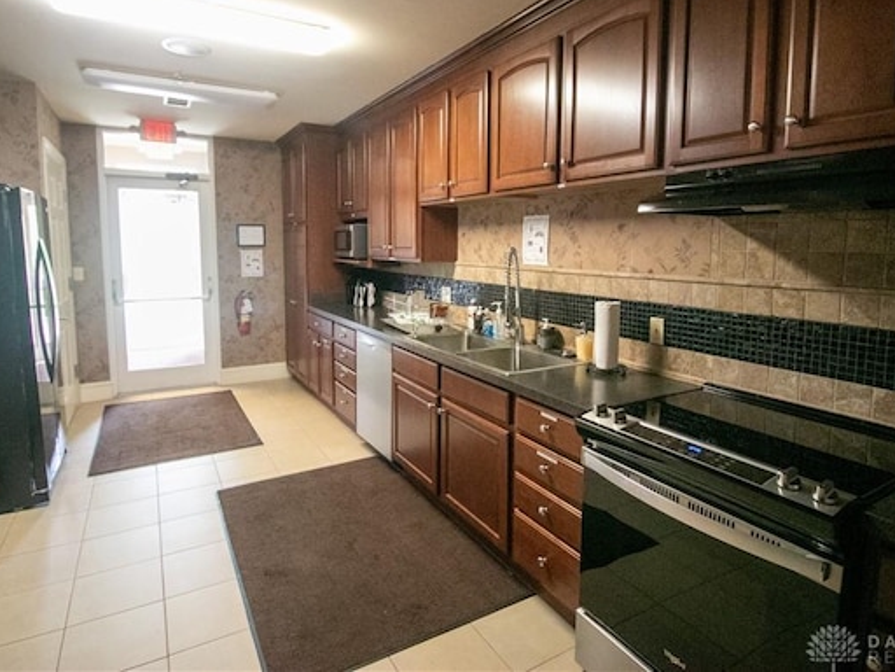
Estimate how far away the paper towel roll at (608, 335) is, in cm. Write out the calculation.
Endpoints: (607, 300), (605, 371)
Real size ~ 30.3 cm
Size in pixels = sqrt((607 - 605)**2 + (371 - 300)**2) = 71 px
Focal length ~ 540 px
Depth = focal length * real size / size in pixels = 540 * 30.3 / 71 = 230.5 cm
